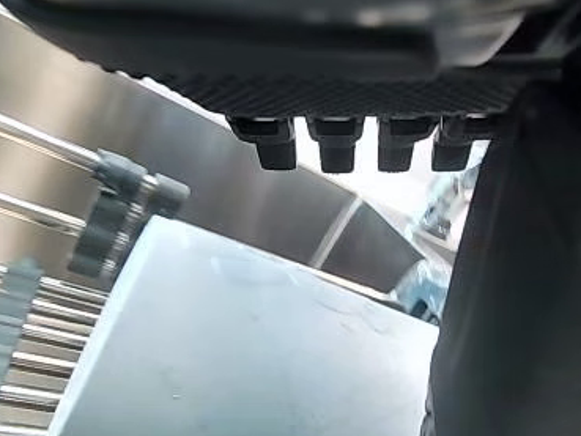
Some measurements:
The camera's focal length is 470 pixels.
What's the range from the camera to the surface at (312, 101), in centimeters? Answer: Roughly 7.4 cm.
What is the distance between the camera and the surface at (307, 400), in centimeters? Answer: Roughly 10.3 cm.
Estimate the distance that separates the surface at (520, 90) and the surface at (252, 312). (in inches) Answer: Roughly 2.8 in.
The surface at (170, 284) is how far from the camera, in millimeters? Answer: Roughly 107 mm.
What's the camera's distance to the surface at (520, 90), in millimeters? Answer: Roughly 56 mm.
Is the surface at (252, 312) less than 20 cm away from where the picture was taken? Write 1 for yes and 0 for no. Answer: 1
